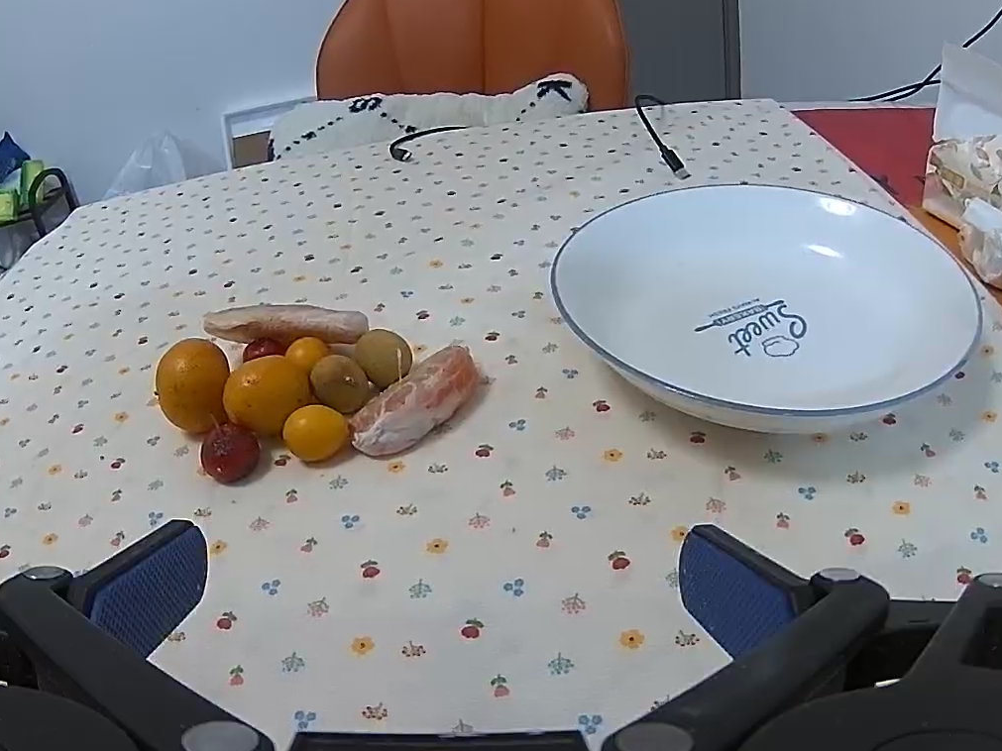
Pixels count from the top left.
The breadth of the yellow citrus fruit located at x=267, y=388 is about 0.04 meters.
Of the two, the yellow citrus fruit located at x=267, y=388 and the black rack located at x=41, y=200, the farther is the black rack.
